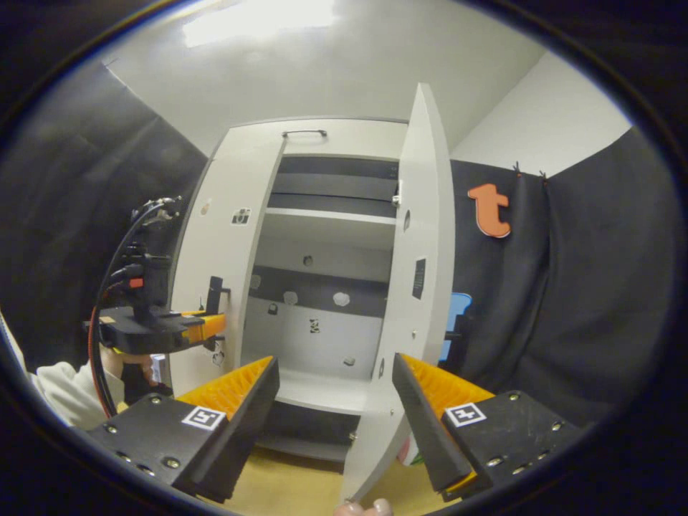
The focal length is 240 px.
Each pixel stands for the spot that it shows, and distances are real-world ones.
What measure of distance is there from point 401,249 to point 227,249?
319mm

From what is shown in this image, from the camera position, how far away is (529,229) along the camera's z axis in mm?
767

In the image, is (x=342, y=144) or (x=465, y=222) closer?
(x=342, y=144)

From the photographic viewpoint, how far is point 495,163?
4.436 ft

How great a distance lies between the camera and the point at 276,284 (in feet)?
2.468

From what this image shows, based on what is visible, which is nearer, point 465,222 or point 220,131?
point 465,222

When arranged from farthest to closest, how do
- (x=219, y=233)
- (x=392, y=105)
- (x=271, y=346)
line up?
(x=392, y=105)
(x=271, y=346)
(x=219, y=233)

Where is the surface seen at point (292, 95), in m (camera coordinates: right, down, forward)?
(-0.407, -1.552, 1.432)

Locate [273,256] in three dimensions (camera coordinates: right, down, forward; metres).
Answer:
(-0.247, -0.005, 0.773)

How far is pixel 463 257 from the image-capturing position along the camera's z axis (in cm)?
82.7

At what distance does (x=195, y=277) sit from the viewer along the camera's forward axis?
41.6 cm

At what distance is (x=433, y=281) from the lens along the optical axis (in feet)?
0.524

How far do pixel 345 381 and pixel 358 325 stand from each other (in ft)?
0.689

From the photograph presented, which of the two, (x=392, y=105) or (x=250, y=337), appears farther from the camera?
(x=392, y=105)

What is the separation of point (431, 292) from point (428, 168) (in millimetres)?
137

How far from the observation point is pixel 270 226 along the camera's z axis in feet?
1.928

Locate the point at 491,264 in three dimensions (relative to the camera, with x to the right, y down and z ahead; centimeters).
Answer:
(60.3, 2.8, 79.3)

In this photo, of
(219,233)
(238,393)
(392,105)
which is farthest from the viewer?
(392,105)

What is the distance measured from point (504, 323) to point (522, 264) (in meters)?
0.290

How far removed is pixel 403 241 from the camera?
12.92 inches

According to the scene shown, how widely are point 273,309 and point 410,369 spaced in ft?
2.256

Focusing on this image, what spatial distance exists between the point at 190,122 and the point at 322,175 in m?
2.294

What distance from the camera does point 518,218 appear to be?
791 millimetres
